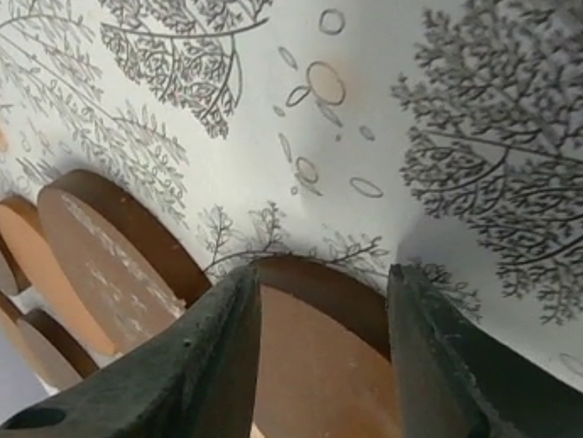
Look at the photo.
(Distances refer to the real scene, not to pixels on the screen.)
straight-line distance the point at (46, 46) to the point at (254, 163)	3.5 inches.
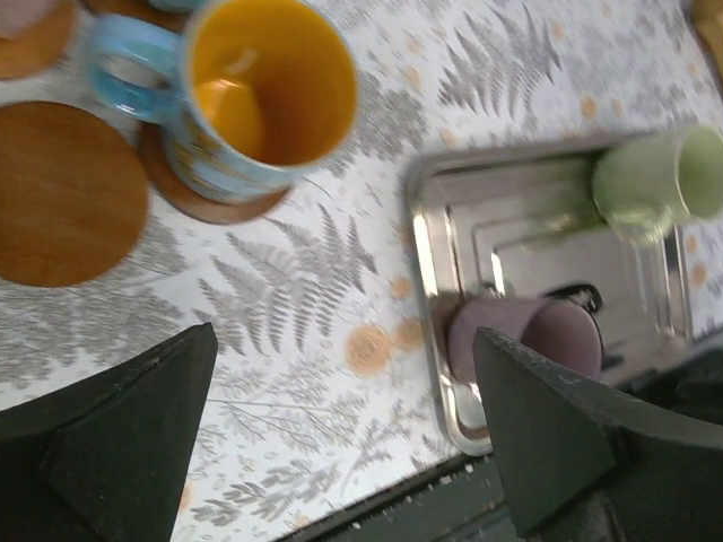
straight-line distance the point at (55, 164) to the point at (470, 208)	12.3 inches.
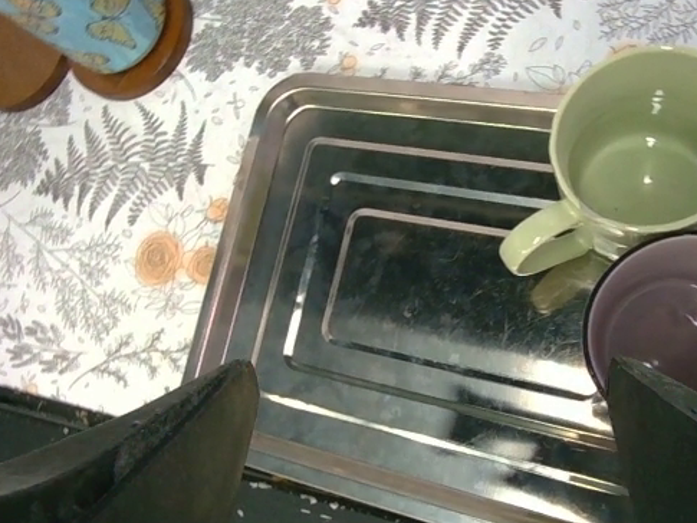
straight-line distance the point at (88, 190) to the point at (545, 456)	15.3 inches.
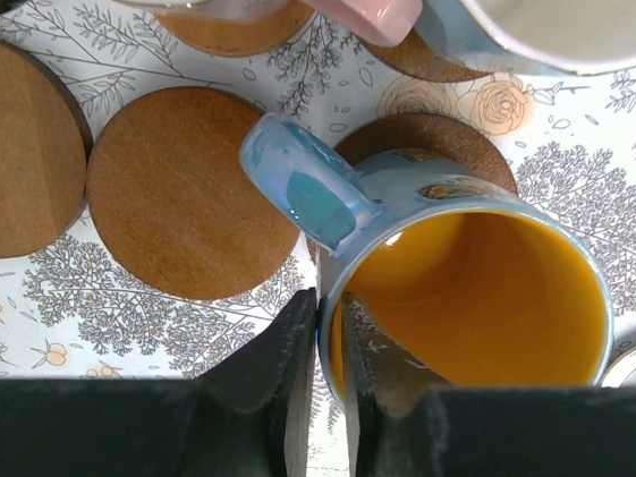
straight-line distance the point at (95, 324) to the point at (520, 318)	9.0 inches.
